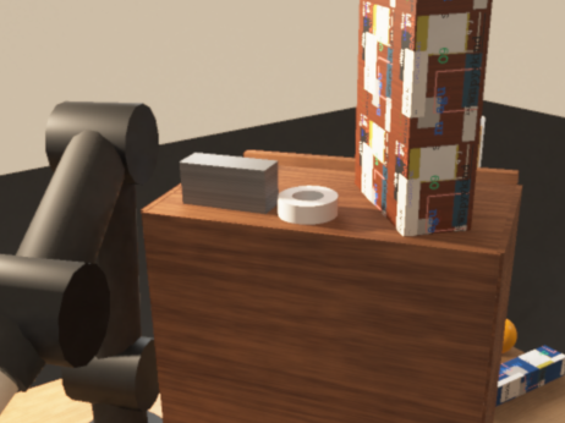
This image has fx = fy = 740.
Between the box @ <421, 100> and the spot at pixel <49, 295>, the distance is 364 millimeters.
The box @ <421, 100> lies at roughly 651 millimeters from the camera.
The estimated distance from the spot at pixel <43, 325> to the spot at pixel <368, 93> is 388 millimeters.
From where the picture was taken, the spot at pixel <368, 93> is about 761 millimeters away.
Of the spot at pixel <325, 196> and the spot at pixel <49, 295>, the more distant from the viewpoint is the spot at pixel <325, 196>.
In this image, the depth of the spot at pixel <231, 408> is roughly 819 millimeters.
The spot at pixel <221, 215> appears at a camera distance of 754 millimeters.
